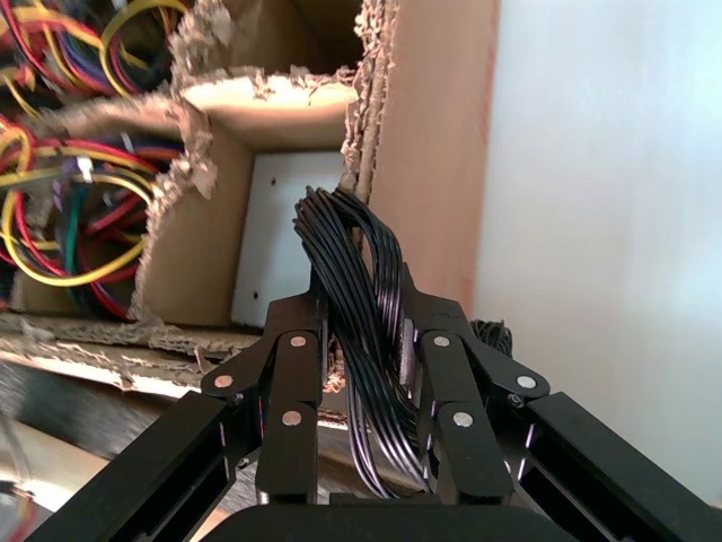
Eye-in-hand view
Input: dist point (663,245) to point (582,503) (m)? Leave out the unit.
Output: 0.366
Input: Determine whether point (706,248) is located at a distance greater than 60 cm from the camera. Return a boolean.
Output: false
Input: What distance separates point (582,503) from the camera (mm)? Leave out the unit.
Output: 92
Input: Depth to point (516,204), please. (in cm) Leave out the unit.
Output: 40.7
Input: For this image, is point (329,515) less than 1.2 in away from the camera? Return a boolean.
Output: false
